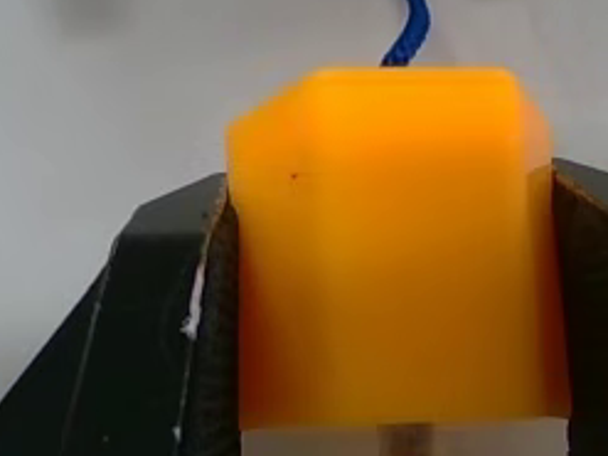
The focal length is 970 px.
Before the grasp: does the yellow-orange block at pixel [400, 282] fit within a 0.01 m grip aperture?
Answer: Nope
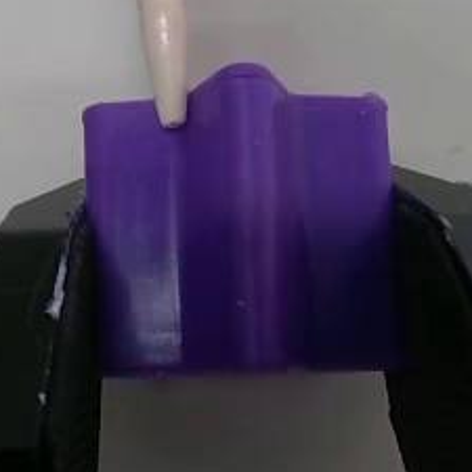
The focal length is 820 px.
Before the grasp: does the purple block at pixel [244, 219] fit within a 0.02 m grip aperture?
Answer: Nope
